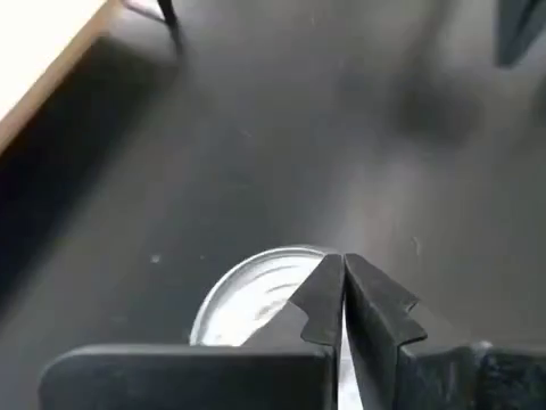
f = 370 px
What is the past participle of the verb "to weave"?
The past participle of "to weave" is "woven".
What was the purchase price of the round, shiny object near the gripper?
The photo cannot tell.
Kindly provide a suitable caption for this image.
A black gripper reaches a round silver object.
How far do you reckon the point at (212, 215) is from the point at (72, 56), in m?
0.110
Report the point-to-point distance between the point at (386, 285) and the silver-lidded tin near (248, 302). Answer in m.
0.115
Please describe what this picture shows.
A black gripper is positioned over a round, shiny silver object on a dark, smooth surface, with a pale, wood-edged object in the upper left corner.
Compare the depth of the point at (72, 56) and the point at (195, 89); which is closer to the camera?
point at (72, 56)
Compared to the point at (386, 285), how much farther from the lens is the silver-lidded tin near (248, 302), in m?
0.105
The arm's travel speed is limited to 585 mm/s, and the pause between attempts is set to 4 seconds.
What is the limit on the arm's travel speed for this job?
585 mm/s
